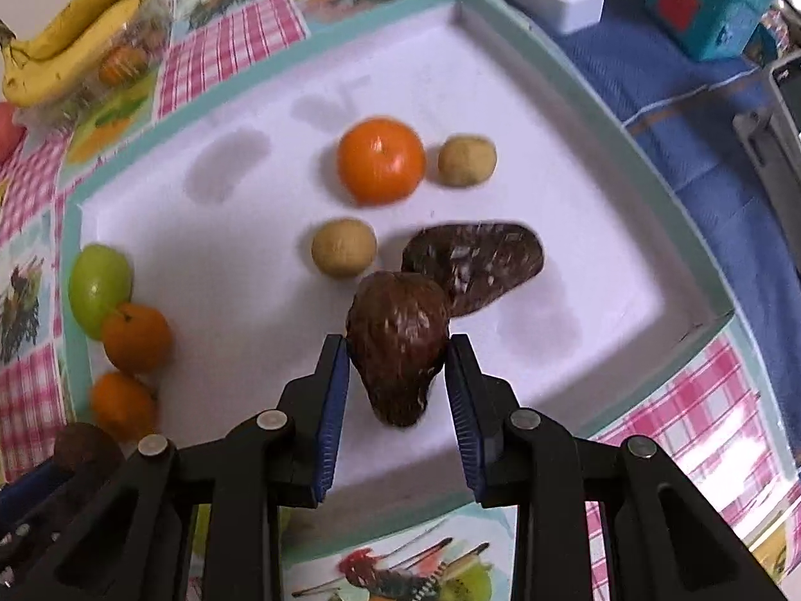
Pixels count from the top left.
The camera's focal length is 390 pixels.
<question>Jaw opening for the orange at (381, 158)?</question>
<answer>37 millimeters.</answer>
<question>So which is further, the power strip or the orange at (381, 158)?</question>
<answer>The power strip.</answer>
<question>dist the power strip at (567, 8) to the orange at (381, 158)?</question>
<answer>173 millimeters.</answer>
